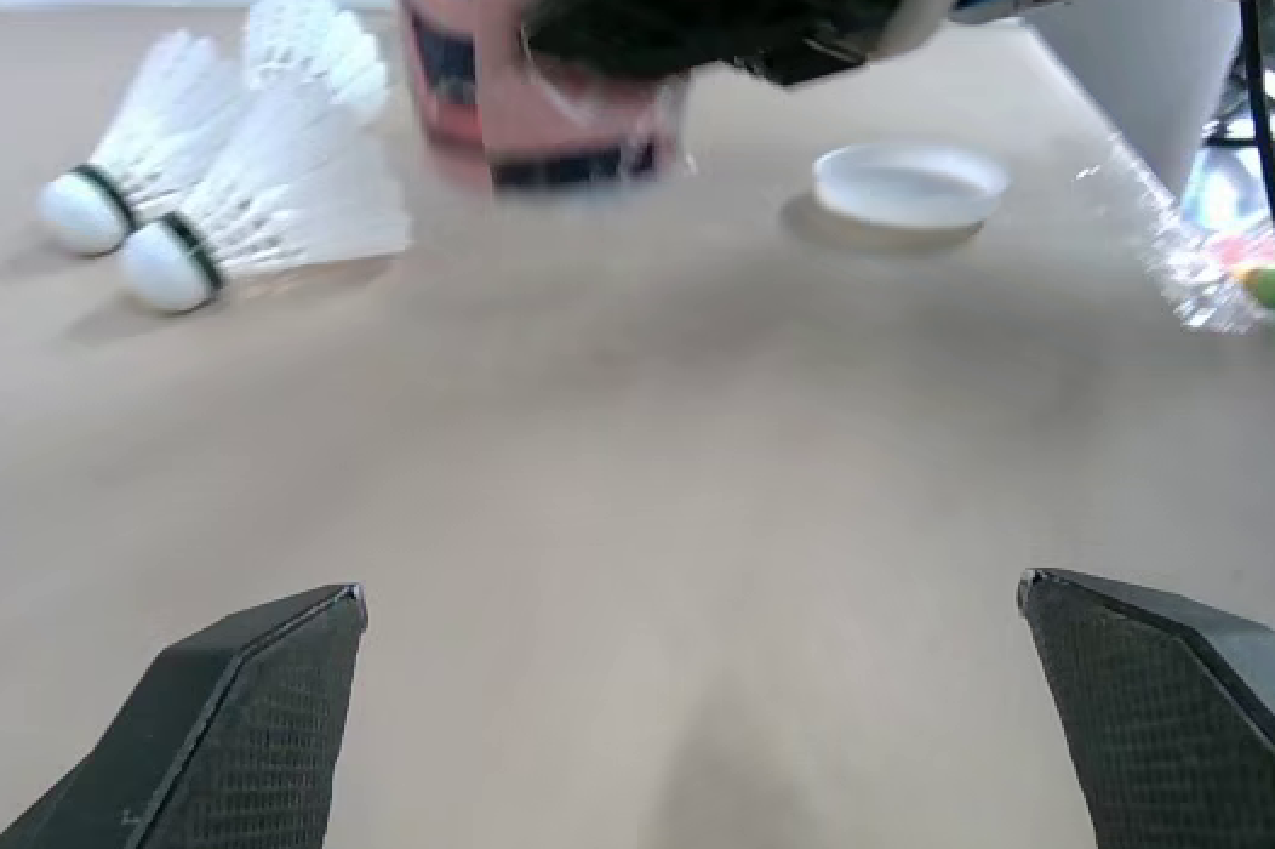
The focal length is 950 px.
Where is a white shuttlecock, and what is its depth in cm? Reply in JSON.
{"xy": [183, 107], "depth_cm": 32.5}
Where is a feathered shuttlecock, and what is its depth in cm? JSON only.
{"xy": [279, 190], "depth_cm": 30.1}
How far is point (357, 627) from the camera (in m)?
0.101
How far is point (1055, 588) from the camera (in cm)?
9.9
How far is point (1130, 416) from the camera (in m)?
0.241
